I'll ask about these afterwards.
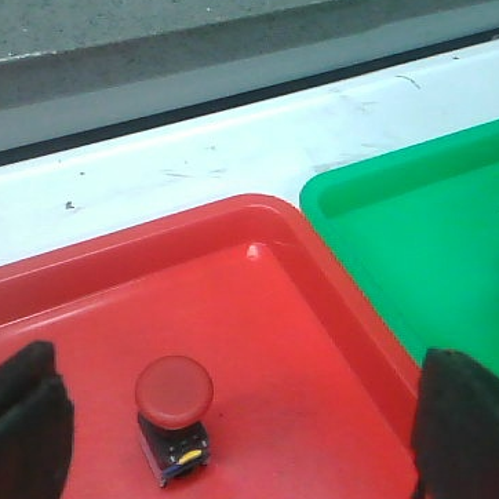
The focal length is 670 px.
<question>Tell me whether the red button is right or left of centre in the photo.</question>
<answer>Left.</answer>
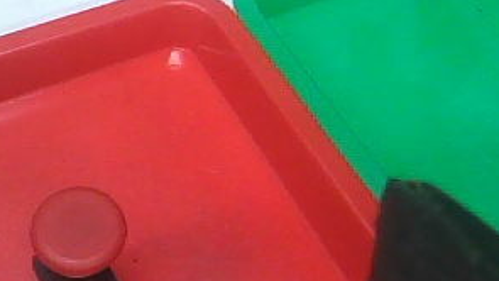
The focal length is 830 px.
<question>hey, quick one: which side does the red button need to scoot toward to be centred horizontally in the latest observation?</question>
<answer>Right.</answer>
